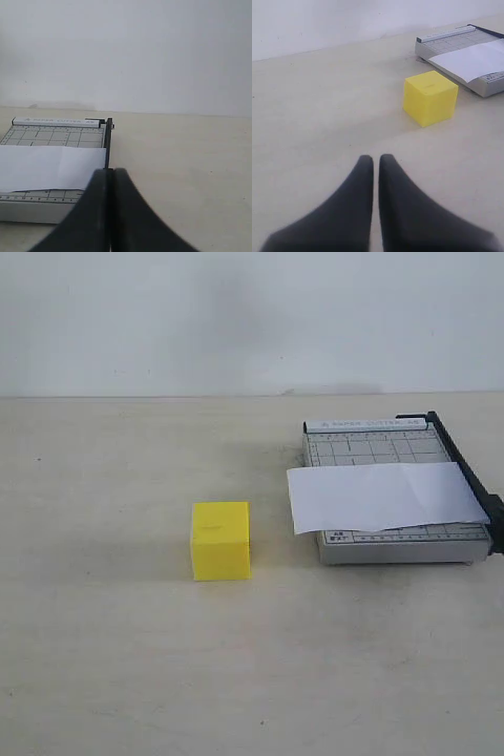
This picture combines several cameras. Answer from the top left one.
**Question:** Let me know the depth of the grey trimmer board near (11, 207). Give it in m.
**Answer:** 0.373

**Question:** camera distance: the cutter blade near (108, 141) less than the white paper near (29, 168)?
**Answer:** no

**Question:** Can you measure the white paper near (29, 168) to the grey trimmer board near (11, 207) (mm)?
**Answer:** 70

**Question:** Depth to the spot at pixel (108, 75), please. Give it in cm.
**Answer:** 65.9

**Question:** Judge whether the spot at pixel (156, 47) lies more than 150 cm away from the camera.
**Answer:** no

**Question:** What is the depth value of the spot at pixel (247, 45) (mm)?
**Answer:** 617

